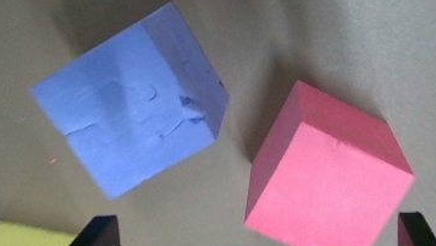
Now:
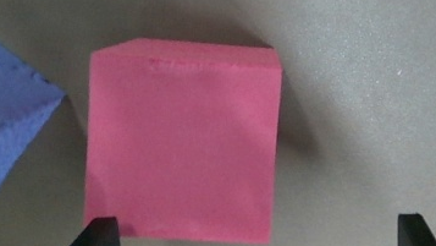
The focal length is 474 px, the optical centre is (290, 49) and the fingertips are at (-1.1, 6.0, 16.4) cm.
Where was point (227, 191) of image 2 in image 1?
[344, 234]
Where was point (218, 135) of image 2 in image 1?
[355, 201]
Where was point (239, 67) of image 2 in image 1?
[389, 165]
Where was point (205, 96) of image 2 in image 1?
[359, 175]
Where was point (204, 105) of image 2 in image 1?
[355, 180]
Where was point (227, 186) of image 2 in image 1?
[345, 232]
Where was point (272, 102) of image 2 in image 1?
[399, 194]
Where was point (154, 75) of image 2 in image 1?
[334, 150]
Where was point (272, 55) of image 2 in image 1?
[405, 158]
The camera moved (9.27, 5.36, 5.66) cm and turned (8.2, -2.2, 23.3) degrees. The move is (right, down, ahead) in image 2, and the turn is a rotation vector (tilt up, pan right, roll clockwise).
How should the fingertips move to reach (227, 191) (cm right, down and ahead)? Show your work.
Match in image 1: (344, 234)
Lens distortion: small
Corrected for the turn = (344, 234) rotated by (-8.2, 2.2, -23.3) degrees = (455, 273)
Shift in x = 455 - 227 = 228 px
Pixels from centre = 455 - 290 = 165 px
Depth = (focal length * move right - pixels from centre * move ahead) / shift = (474 * 9.27 - 165 * 5.66) / 228 = (4393.98 - 933.9) / 228 = 3460.08 / 228 = 15.2 cm
Right of the camera = (x - centre x) * depth / focal length = (227 - 290) * 15.2 / 474 = -2.0 cm
Down from the camera = (y - centre y) * depth / focal length = (191 - 49) * 15.2 / 474 = 4.6 cm
Offset = (right, down, depth) - fingertips = (-2.0, 4.6, 15.2) - (-1.1, 6.0, 16.4) = (-0.9, -1.4, -1.2) cm
Would closing now pinch that exact spot? maybe
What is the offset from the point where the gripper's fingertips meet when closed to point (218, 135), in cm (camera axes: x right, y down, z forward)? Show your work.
Match in image 1: (355, 201)
Lens distortion: small
Corrected for the turn = (355, 201) rotated by (-8.2, 2.2, -23.3) degrees = (450, 234)
Shift in x = 450 - 218 = 232 px
Pixels from centre = 450 - 290 = 160 px
Depth = (focal length * move right - pixels from centre * move ahead) / shift = (474 * 9.27 - 160 * 5.66) / 232 = (4393.98 - 905.6) / 232 = 3488.38 / 232 = 15.0 cm
Right of the camera = (x - centre x) * depth / focal length = (218 - 290) * 15.0 / 474 = -2.3 cm
Down from the camera = (y - centre y) * depth / focal length = (135 - 49) * 15.0 / 474 = 2.7 cm
Offset = (right, down, depth) - fingertips = (-2.3, 2.7, 15.0) - (-1.1, 6.0, 16.4) = (-1.2, -3.3, -1.4) cm
Would closing now pinch that exact spot? no
